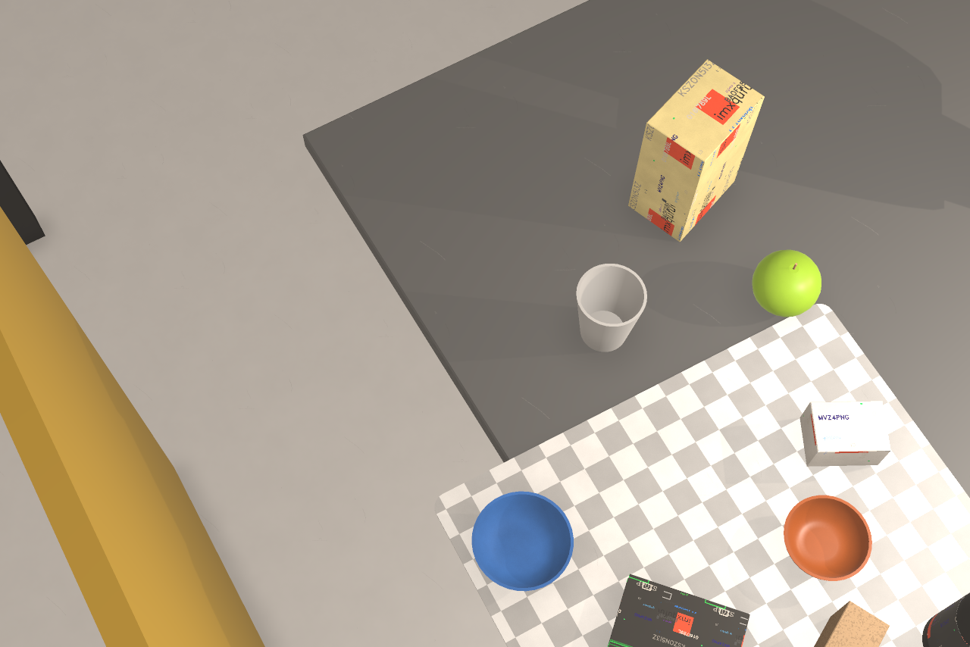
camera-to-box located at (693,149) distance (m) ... 1.2
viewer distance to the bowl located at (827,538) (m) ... 1.2
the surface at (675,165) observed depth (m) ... 1.3
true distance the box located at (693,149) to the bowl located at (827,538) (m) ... 0.4
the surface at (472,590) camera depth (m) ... 1.9
